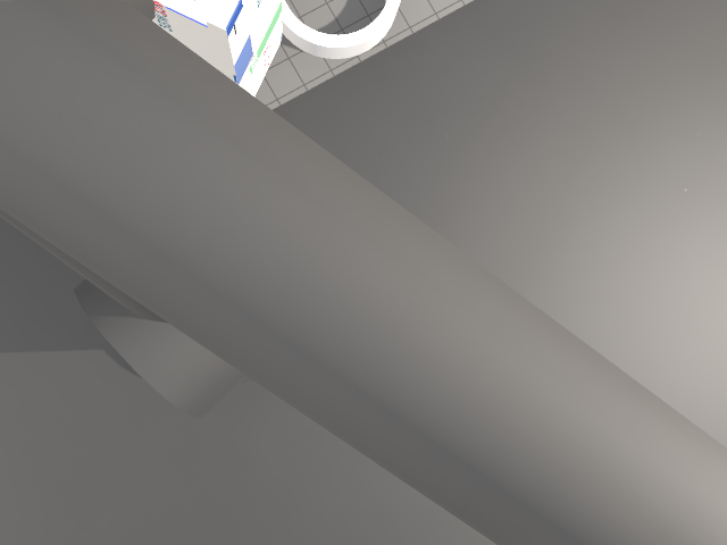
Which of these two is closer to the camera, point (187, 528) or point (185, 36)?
point (185, 36)

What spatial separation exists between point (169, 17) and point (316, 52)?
165 millimetres

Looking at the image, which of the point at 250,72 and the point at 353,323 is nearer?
the point at 353,323

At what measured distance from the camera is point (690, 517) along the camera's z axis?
0.228m

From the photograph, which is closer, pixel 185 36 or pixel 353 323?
pixel 353 323

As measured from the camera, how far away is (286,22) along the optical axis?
54.8cm

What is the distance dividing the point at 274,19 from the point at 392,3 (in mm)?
95

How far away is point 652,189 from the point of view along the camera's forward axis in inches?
23.31

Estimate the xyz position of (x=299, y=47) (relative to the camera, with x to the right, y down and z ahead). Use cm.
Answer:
(-4.6, -16.1, 57.0)

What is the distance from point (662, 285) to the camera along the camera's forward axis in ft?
1.930

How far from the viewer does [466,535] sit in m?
0.564

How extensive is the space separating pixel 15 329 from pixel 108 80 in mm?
397

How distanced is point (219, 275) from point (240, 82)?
0.311 meters

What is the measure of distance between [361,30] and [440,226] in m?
0.148

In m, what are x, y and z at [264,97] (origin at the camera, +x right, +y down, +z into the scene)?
(-0.071, -0.125, 0.568)

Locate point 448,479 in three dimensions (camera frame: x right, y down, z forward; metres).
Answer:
(0.024, 0.059, 0.226)

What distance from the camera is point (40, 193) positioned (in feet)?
0.666

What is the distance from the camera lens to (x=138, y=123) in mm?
198

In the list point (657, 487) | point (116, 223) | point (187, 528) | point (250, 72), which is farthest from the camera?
point (187, 528)

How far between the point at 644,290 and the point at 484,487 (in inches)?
15.98

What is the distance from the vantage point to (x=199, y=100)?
20.7 centimetres

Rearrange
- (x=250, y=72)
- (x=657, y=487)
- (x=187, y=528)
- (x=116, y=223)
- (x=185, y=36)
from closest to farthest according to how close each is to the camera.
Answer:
(x=116, y=223) < (x=657, y=487) < (x=185, y=36) < (x=250, y=72) < (x=187, y=528)

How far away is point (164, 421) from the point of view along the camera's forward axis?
21.62 inches
